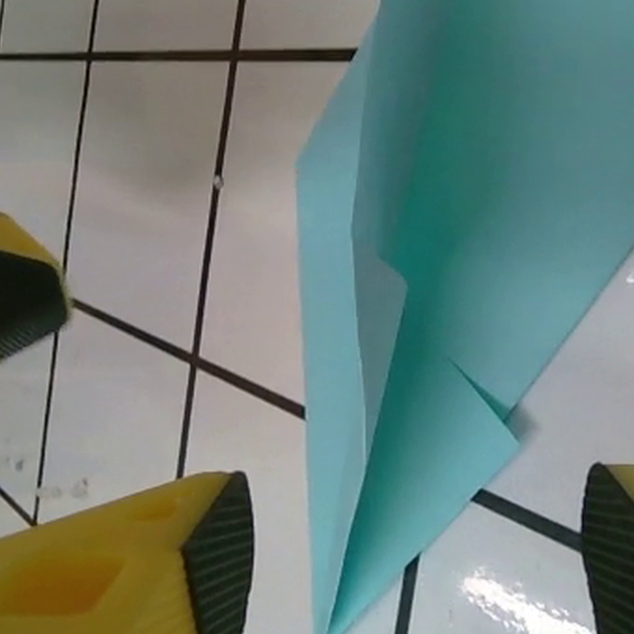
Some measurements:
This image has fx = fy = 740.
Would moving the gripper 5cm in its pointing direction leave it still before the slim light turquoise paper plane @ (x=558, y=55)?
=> Yes.
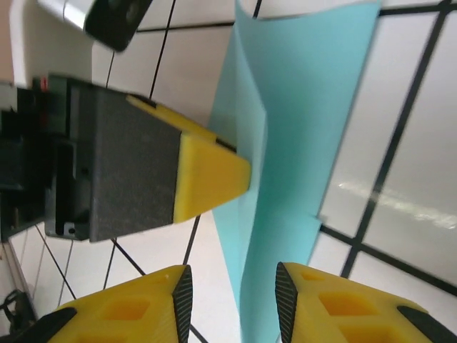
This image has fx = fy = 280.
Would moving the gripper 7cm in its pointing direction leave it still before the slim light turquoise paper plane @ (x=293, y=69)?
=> Yes.
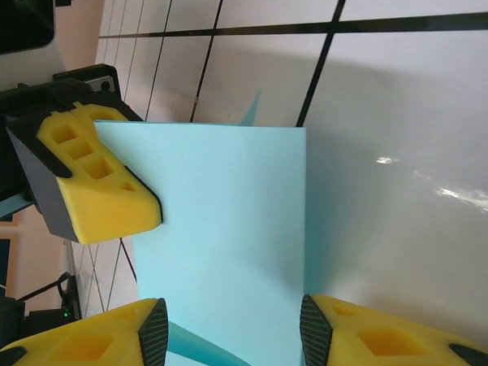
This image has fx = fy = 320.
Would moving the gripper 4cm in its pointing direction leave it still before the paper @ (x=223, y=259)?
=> No.
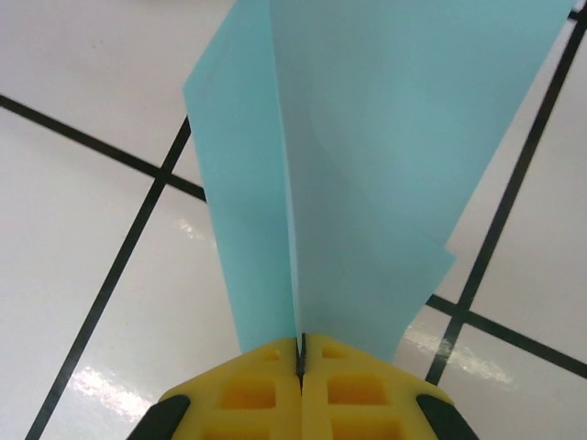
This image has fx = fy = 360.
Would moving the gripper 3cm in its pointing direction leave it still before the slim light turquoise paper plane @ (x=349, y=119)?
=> Yes.
